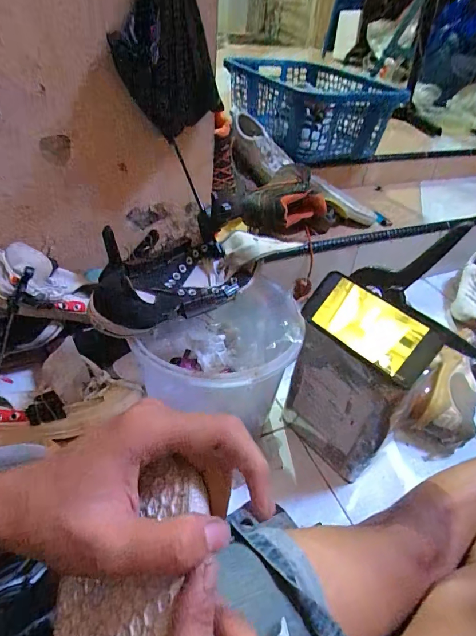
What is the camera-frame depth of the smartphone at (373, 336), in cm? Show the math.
Edges: (314, 291), (427, 366)
Real size parallel to the image plane ≈ 17.2 cm
Apparent size = √((427 - 314)² + (366 - 291)²) = 136 px
Focal length ≈ 380 px
Depth = focal length · real size / apparent size = 380 · 17.2 / 136 = 48.1 cm
